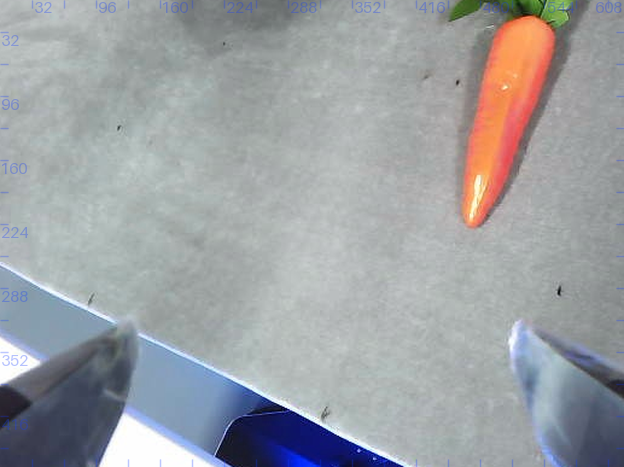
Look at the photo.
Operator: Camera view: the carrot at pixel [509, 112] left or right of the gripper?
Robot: Right.
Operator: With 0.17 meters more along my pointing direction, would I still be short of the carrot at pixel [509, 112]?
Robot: Yes.
